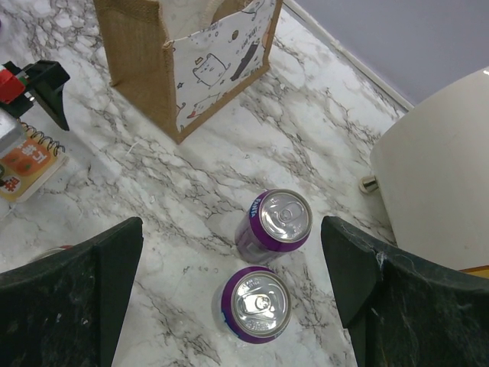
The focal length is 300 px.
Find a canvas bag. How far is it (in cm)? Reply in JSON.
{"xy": [179, 68], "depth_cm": 31.5}
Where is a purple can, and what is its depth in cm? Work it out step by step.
Position in the image: (276, 225)
Edges: (259, 195), (284, 253)
Apparent size = √((284 − 259)² + (253 − 195)²) = 63 px
True size ≈ 6.1 cm
Distance = focal length × true size ÷ apparent size = 300 × 6.1 ÷ 63 = 29.0 cm
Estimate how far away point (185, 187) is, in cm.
40.1
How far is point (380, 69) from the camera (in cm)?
56.3
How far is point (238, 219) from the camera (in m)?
0.399
